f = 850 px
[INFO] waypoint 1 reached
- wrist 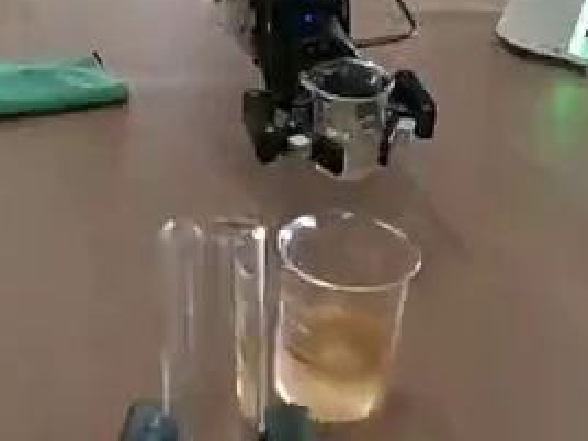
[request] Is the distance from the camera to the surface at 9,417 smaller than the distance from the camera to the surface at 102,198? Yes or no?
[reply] yes
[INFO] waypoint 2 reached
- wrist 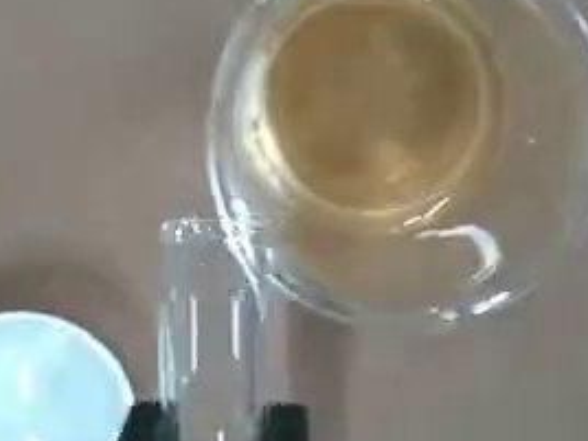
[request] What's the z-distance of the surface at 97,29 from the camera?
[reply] 25.5 cm
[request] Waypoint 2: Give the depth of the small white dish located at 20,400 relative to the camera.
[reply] 26.0 cm
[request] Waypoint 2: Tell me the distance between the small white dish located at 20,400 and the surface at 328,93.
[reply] 13.1 cm
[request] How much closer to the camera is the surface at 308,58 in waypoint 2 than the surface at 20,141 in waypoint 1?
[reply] 50.0 cm
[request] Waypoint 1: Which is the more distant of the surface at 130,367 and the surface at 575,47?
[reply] the surface at 575,47
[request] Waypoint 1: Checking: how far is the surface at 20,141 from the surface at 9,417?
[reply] 33.8 cm
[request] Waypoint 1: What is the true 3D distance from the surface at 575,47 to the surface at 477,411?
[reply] 63.0 cm
